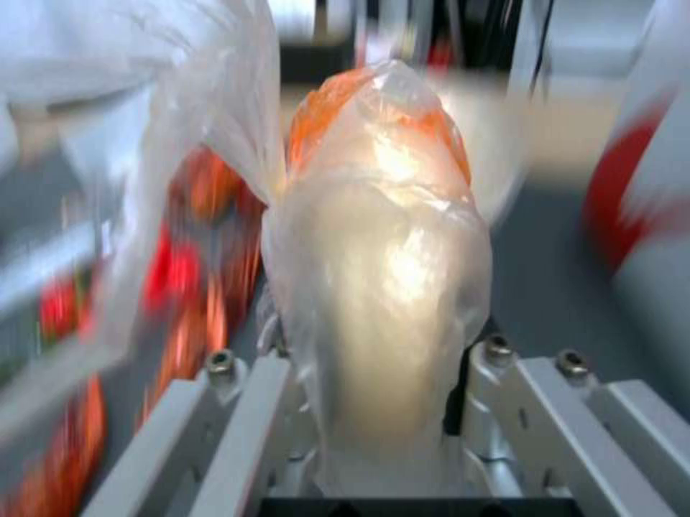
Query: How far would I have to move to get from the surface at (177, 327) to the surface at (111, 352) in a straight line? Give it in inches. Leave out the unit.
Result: 1.9
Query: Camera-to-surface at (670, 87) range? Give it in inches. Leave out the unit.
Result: 8.6
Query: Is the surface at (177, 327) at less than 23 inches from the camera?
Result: Yes.
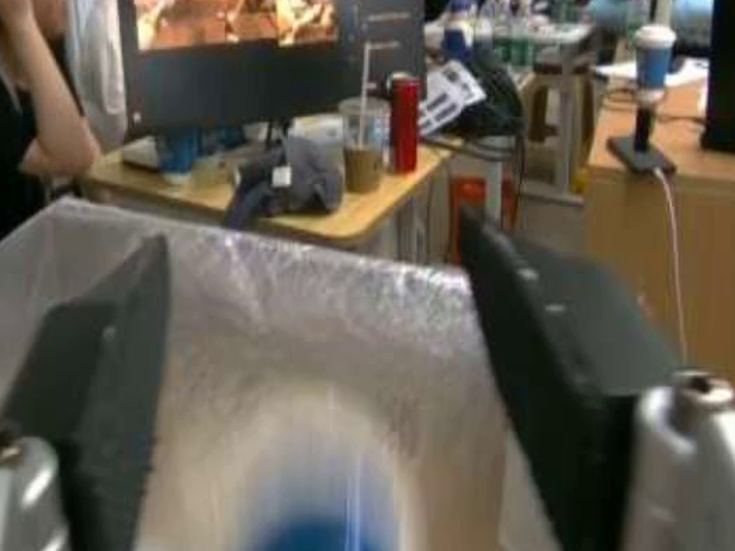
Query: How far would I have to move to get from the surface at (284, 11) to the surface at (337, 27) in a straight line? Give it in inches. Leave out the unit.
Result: 4.2
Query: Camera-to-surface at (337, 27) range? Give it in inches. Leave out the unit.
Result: 51.8
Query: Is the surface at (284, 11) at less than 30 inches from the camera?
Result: No.
